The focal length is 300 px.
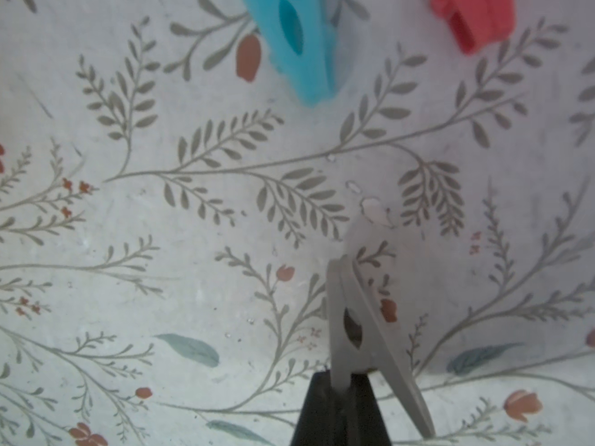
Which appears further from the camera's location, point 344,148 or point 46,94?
point 46,94

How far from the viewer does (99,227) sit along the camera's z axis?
118 mm

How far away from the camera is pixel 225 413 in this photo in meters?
0.13

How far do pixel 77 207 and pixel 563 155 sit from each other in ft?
0.50

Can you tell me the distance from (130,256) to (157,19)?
0.07 meters

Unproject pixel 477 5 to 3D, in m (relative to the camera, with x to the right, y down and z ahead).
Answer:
(0.037, -0.042, 0.057)

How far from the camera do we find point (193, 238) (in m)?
0.11

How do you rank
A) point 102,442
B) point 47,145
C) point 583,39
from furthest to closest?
point 102,442 → point 47,145 → point 583,39

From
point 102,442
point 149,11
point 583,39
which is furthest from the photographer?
point 102,442

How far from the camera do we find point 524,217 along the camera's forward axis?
7.5 centimetres

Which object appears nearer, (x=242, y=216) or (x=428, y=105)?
(x=428, y=105)

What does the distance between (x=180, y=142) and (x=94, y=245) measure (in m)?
0.05

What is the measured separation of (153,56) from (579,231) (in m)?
0.13

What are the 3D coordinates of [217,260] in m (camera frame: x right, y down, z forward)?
(-0.026, 0.012, 0.108)

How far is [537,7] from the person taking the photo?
0.06 metres

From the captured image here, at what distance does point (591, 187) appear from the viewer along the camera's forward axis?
0.07 metres

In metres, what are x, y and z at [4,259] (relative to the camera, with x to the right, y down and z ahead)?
(-0.113, 0.013, 0.136)

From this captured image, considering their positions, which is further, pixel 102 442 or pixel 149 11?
pixel 102 442

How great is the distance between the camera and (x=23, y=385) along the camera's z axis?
0.16 metres

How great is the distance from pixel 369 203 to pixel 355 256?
0.02 m

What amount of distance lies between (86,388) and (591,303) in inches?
7.71

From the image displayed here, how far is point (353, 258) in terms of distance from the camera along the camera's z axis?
9.3 cm

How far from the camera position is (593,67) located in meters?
0.06
